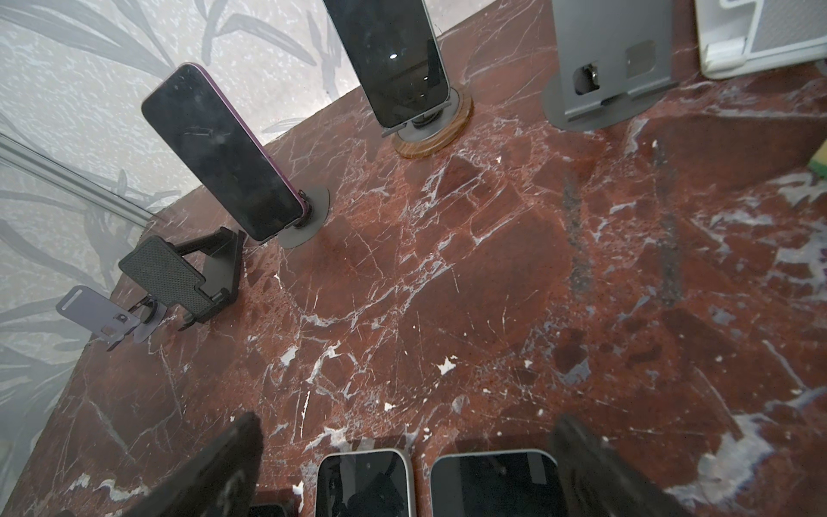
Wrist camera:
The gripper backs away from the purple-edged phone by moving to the right.
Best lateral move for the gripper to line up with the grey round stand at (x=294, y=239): left.
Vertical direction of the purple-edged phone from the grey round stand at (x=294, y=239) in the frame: up
